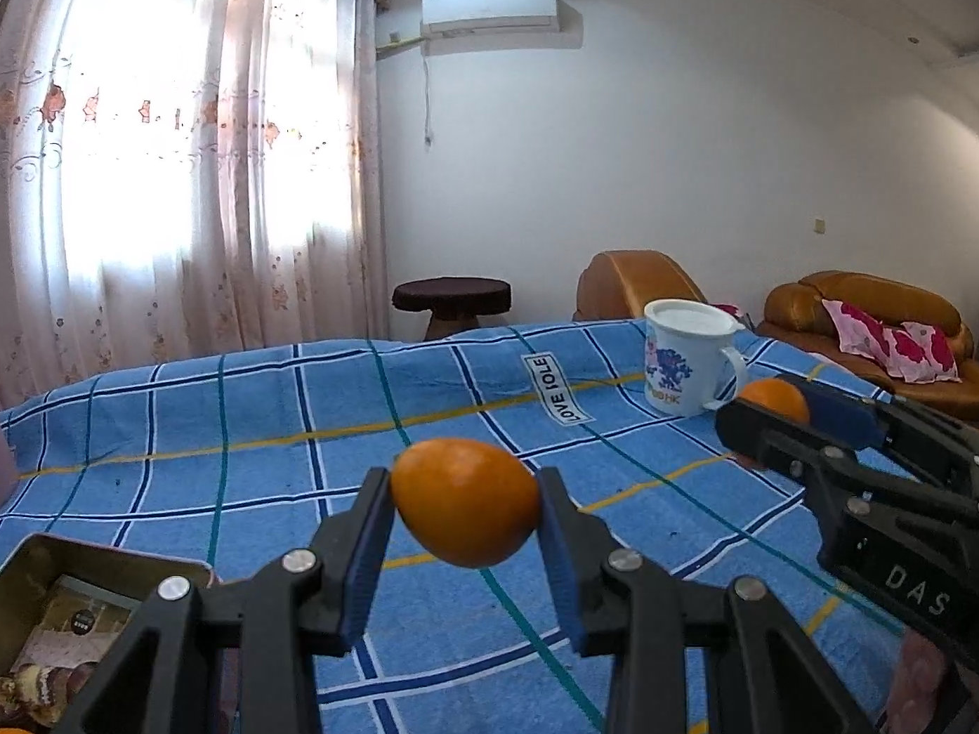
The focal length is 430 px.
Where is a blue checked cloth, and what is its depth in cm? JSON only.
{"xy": [465, 697], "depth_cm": 14.5}
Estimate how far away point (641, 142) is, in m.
2.089
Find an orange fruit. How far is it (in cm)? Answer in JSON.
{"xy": [465, 497], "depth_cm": 10.1}
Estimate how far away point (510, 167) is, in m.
2.294
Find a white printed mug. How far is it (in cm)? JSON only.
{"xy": [691, 348], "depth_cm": 35.5}
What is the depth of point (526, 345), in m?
0.442
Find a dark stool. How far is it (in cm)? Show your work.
Pixel: (457, 300)
Edges: (413, 311), (510, 297)
Size in the image = sqrt((510 - 413)^2 + (311 - 297)^2) = 98 px
Real size: about 48.4 cm
Depth = focal length * real size / size in the image = 430 * 48.4 / 98 = 212.4 cm
